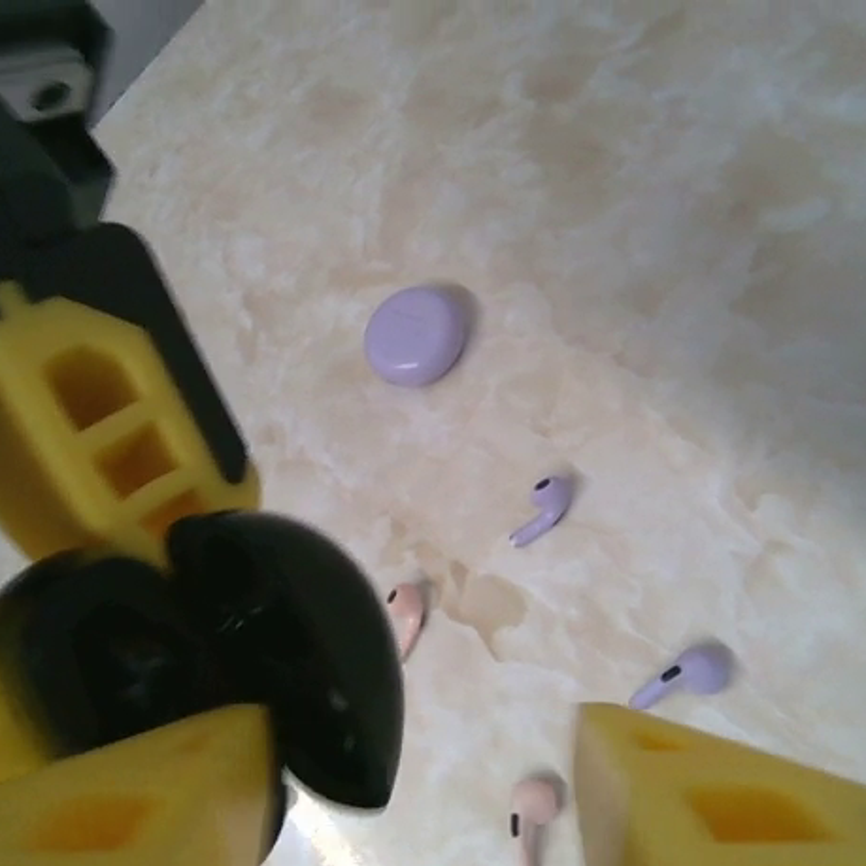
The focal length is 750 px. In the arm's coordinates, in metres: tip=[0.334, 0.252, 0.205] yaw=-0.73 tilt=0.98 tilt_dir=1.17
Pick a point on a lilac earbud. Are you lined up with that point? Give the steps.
Lilac earbud: pixel (553, 491)
Where the gripper would land, going straight down: (422, 741)
Gap right in the picture ≈ -0.024 m (measured parallel to the ground, though from here the point appears right of the landing spot)
Gap up in the picture ≈ 0.108 m
Picture right, in the arm's axes = (cos(yaw), sin(yaw)) = (cos(-0.73), sin(-0.73)) = (0.745, -0.667)
Picture up, in the arm's axes = (-sin(yaw), cos(yaw)) = (0.667, 0.745)
Move = gap right × picture right + gap up × picture up = -0.024 × (0.745, -0.667) + 0.108 × (0.667, 0.745) = (0.054, 0.096) m
Goal = tip + move = (0.334, 0.252) + (0.054, 0.096) = (0.388, 0.348) m
Length of the move = √(0.054² + 0.096²) = 0.110 m
Lined up (within 0.02 m)? 0.110 ≥ 0.02, so no
